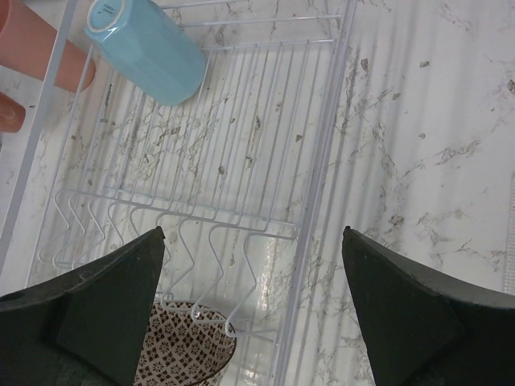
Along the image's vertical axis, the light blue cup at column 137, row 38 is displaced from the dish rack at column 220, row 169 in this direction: up.
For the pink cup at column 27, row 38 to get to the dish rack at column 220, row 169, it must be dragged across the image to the right.
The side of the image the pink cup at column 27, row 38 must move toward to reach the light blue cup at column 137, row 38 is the right.
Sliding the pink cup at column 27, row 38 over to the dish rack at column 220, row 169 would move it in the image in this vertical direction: down.
